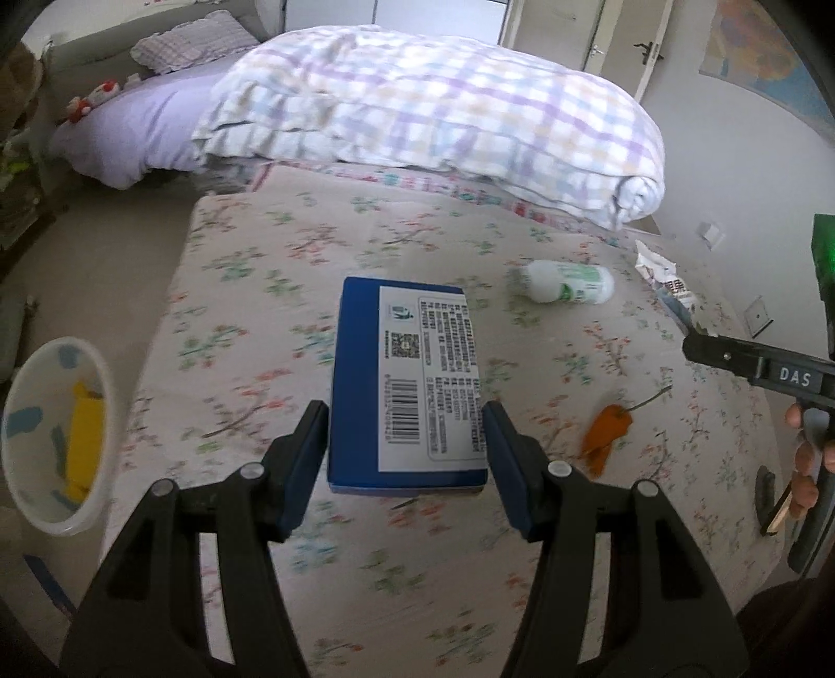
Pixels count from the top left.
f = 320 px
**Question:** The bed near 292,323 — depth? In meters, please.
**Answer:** 0.223 m.

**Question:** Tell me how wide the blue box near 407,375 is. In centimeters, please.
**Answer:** 5.7 cm.

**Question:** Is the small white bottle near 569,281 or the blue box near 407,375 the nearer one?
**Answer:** The blue box.

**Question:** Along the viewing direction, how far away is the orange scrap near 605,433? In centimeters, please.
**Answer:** 18.9 cm.

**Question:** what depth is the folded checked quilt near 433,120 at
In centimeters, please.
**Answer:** 30.5 cm.

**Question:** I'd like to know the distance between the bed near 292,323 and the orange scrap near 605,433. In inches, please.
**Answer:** 9.5 in.

